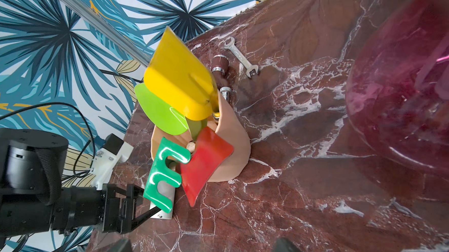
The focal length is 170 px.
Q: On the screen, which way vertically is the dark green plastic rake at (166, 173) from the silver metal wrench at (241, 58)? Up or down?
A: Down
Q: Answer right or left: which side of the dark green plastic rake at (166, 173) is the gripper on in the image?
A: Right
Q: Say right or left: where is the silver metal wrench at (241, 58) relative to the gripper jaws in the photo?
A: Right
